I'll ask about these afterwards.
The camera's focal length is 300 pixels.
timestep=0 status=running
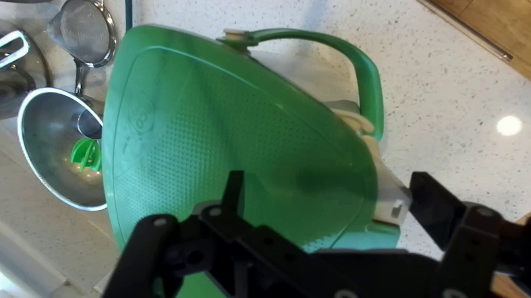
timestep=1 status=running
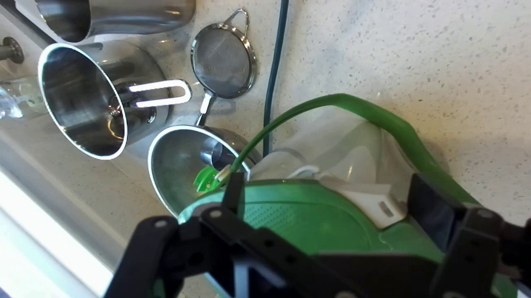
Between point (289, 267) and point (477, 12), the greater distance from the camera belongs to point (477, 12).
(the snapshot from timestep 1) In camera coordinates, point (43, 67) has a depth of 17.4 inches.
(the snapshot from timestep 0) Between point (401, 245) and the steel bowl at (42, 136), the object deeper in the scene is the steel bowl at (42, 136).
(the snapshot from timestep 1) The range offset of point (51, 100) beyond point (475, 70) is 6.4 inches.
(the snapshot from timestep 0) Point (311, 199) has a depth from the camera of 6.0 inches.
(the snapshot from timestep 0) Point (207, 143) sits 6.2 inches from the camera.
